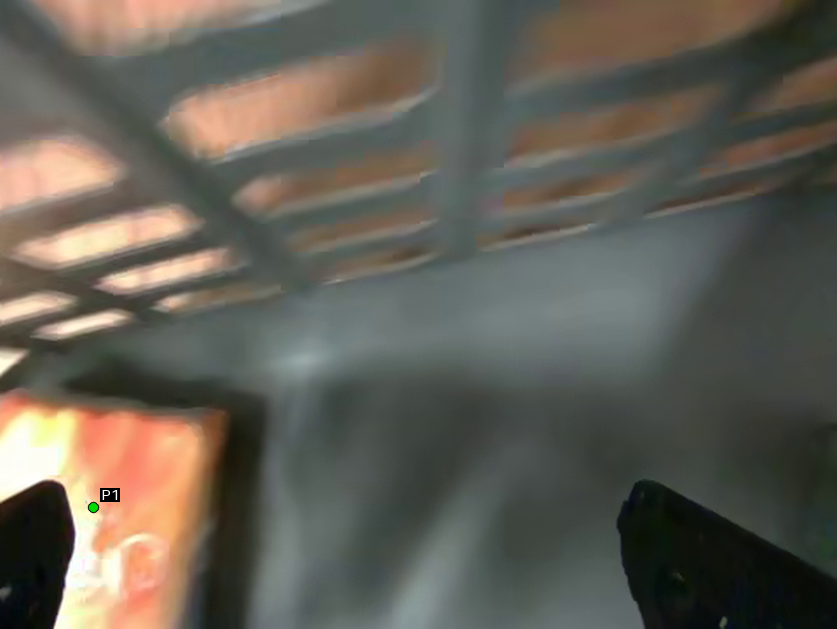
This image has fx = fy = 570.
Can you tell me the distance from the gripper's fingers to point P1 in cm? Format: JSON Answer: {"answer_cm": 6.4}
